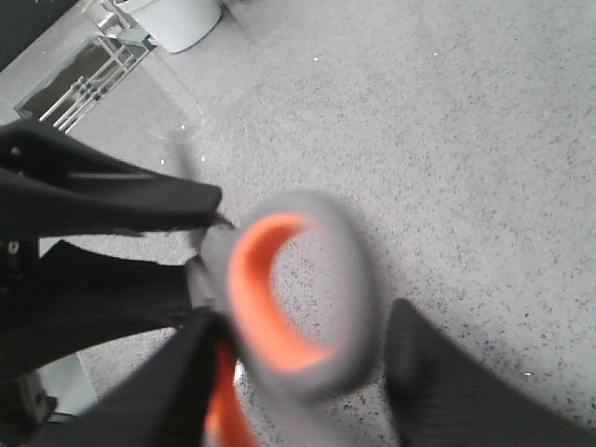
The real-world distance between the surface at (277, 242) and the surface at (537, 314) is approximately 0.232 m.
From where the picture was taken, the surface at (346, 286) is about 0.110 m away.
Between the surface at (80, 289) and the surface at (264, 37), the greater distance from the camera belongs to the surface at (264, 37).
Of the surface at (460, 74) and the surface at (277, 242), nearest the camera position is the surface at (277, 242).
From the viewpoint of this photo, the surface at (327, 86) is 0.552 m away.
